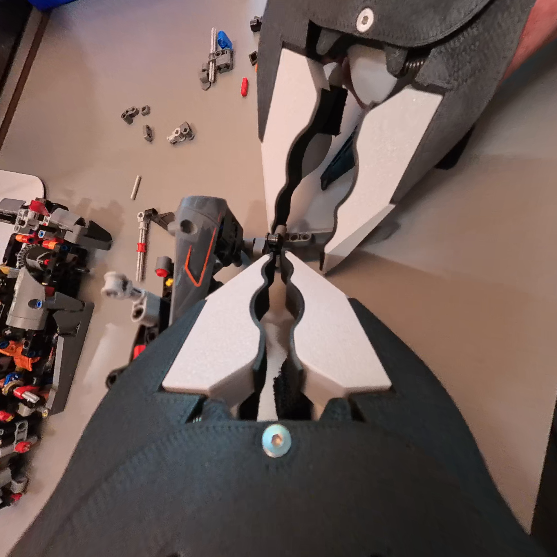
**Which one's nearer, the surface at x=64, y=346 or the surface at x=320, y=266?**
The surface at x=320, y=266.

**Of the surface at x=0, y=231 and the surface at x=470, y=216, which sits deeper in the scene?**
The surface at x=0, y=231.

**Looking at this photo, what's the depth of the surface at x=424, y=205?**
15.5 centimetres.

**Is the surface at x=427, y=237 in front of the surface at x=258, y=341, as seen from the camera? Write 1 for yes and 0 for no.**
0

**Say how far the surface at x=0, y=231 is from the surface at x=64, y=346.**
19.3 centimetres.

